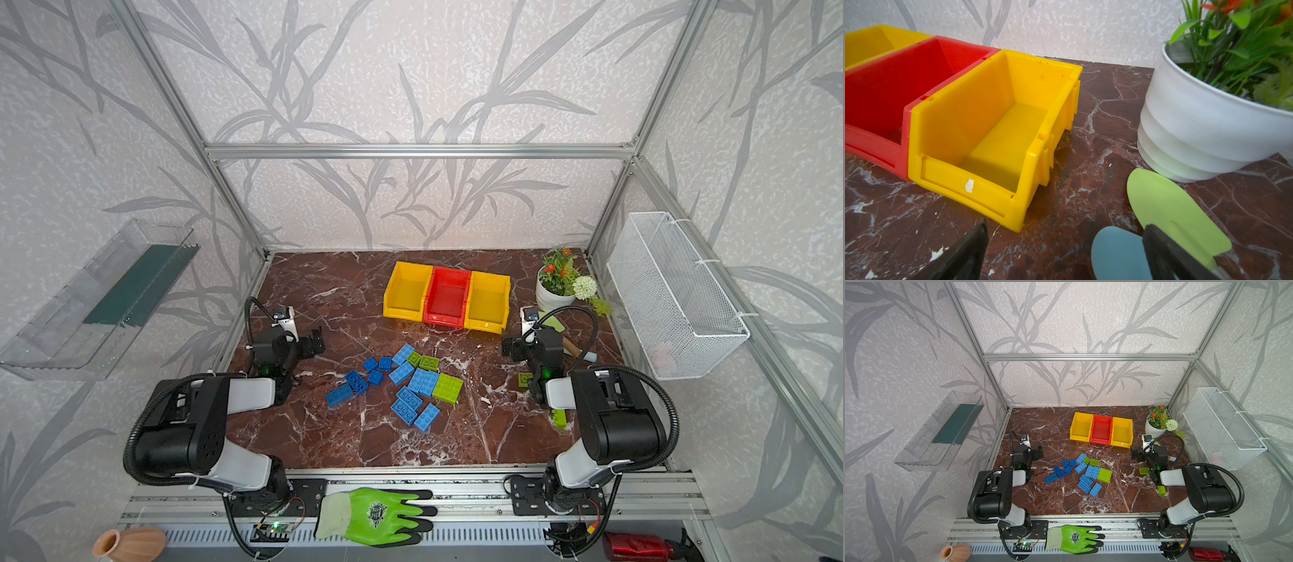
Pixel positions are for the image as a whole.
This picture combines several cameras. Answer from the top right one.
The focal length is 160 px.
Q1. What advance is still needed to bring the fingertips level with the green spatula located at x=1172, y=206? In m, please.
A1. Looks like 0.058 m.

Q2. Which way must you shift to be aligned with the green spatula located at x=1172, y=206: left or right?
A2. Right, as far as I can tell.

